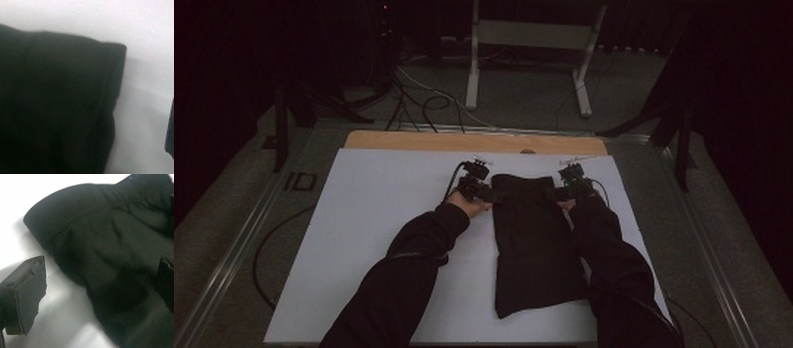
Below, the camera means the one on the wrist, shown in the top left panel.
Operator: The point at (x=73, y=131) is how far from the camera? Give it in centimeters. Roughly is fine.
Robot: 11
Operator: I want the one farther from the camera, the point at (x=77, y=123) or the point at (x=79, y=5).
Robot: point at (x=79, y=5)
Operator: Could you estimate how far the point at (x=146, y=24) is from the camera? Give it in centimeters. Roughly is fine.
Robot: 16
